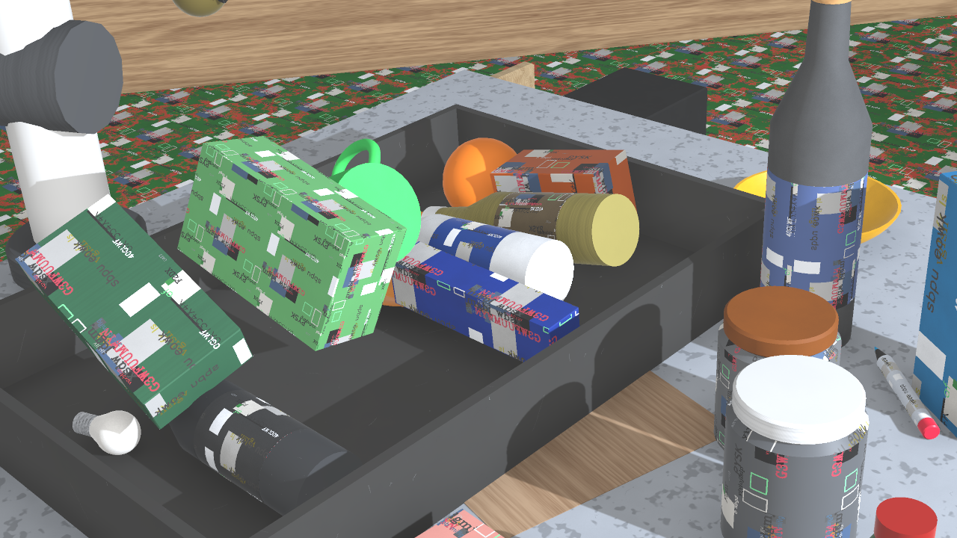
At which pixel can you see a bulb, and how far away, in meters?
(110, 430), 0.934 meters

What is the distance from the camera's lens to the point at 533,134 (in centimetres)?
127.4

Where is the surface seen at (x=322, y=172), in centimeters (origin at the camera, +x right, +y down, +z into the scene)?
(-15.1, -9.4, 122.9)

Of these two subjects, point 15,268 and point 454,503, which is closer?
point 454,503

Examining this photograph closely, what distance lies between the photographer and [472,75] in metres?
1.64

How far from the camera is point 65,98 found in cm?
109.5

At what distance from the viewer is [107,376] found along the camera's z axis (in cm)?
104.9

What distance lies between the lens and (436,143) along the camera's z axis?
1.33 m

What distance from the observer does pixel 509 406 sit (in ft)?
2.93

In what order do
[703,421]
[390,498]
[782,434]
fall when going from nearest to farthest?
[782,434] → [390,498] → [703,421]

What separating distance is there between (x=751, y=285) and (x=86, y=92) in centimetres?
60.9

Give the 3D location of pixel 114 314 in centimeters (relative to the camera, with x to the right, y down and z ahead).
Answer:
(-26.1, 3.3, 91.2)

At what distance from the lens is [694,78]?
403.9cm

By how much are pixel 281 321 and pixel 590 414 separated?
24.6 cm

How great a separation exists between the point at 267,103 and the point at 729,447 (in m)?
3.42

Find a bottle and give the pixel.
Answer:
(561, 220)

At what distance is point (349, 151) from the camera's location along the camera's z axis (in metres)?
1.10

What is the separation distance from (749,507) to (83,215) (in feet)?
1.75

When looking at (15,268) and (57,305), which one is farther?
(15,268)
